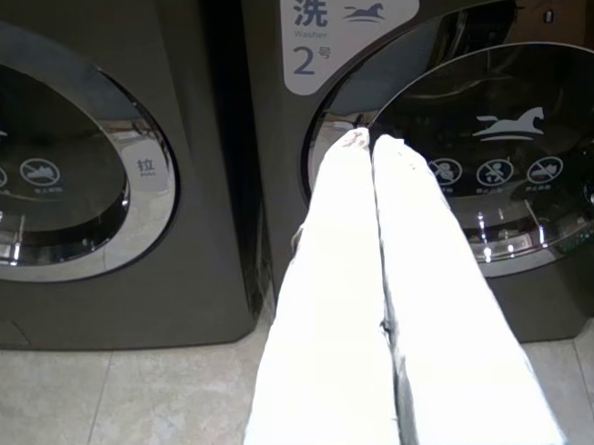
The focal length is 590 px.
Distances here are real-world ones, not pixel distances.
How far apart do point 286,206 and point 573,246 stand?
0.48 meters

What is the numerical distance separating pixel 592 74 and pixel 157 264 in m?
0.73

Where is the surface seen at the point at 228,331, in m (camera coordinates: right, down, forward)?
(-0.141, 0.222, 1.261)

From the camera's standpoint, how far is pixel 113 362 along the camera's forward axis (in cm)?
129.2

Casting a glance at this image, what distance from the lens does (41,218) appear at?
955mm

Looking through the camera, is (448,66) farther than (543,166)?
No

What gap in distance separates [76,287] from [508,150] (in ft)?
2.52

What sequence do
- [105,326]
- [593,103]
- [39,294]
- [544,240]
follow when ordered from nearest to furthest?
[593,103] → [544,240] → [39,294] → [105,326]

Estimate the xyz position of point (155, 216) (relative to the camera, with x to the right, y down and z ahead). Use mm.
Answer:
(-220, -11, 939)

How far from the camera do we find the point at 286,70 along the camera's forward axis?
71.3 cm

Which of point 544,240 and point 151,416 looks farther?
point 151,416

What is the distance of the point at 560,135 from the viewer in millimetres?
811

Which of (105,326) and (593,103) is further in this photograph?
(105,326)

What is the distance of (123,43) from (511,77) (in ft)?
1.54

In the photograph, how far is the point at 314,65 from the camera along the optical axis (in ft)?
2.31

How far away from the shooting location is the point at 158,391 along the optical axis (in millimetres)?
1253

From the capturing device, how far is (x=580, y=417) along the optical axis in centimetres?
119.1

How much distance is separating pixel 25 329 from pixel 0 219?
35.3cm

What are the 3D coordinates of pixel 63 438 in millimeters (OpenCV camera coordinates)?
(-456, 419, 1204)

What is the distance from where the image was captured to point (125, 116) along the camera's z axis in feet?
2.57

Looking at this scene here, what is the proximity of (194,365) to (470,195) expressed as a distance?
702 mm

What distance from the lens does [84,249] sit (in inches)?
39.43

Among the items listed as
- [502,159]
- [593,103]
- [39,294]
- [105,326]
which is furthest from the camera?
[105,326]
